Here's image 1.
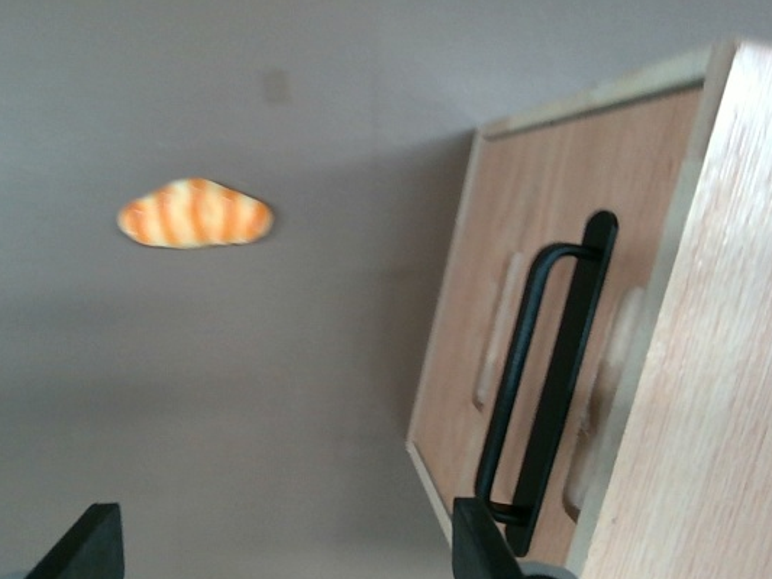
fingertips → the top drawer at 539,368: 0.236 m
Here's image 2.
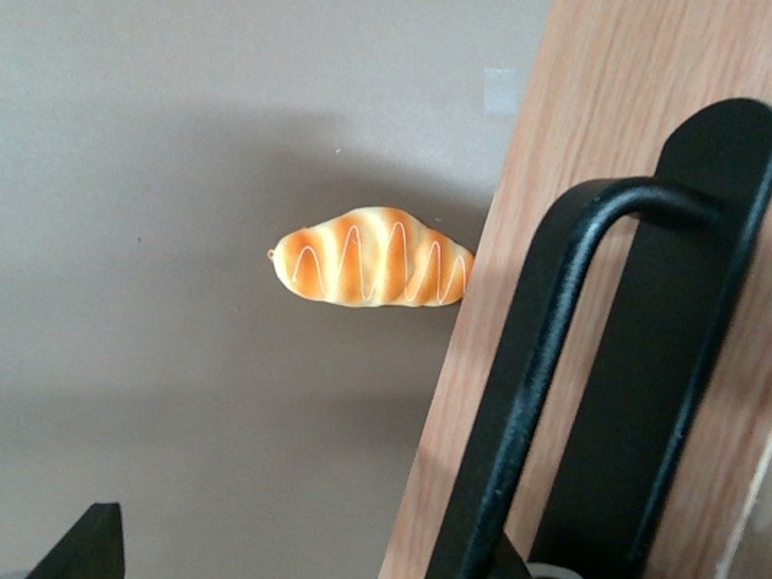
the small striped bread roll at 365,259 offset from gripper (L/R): right: 0.036 m
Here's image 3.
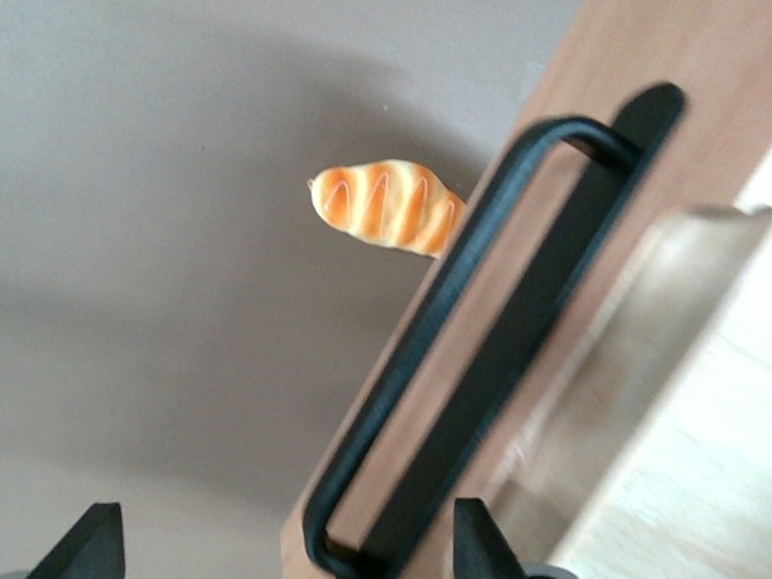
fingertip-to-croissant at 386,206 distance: 0.252 m
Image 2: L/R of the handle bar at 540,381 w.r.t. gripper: right
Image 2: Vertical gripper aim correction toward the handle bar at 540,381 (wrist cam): up
